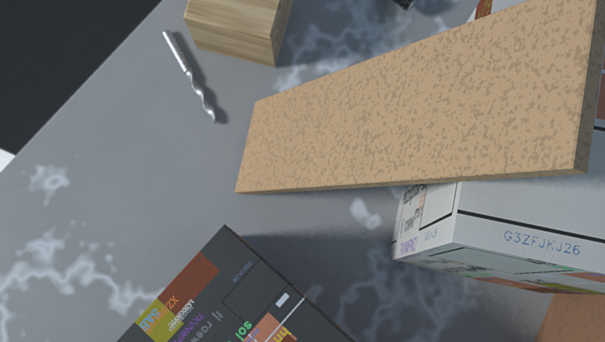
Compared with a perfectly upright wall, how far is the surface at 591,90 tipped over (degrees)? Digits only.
61

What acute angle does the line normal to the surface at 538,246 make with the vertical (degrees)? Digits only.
0

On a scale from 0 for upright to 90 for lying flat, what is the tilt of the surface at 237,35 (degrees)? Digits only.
0

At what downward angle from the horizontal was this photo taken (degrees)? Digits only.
80

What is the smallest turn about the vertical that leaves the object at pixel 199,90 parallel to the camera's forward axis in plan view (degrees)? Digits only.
29

